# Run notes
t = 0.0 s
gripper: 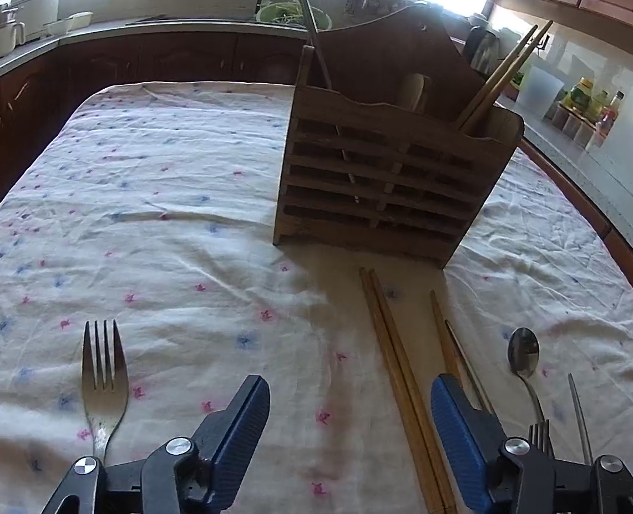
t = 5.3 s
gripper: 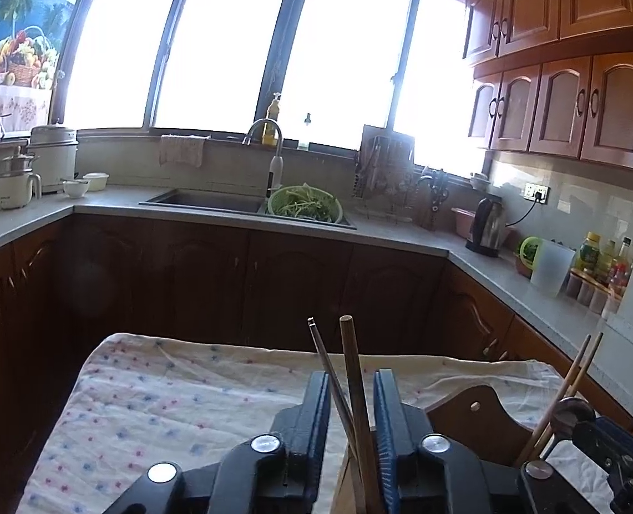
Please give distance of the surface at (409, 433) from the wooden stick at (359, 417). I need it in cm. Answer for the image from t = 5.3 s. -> Roughly 4.6 cm.
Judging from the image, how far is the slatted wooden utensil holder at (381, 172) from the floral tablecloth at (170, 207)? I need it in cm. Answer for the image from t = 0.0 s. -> It's about 16.3 cm.
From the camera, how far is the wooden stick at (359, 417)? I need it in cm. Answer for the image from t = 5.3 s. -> Close to 11.9 cm.
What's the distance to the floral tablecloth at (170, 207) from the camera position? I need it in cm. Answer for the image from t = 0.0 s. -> It's 25.4 cm away.
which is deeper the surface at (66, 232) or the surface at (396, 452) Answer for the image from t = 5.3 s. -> My answer is the surface at (66, 232).
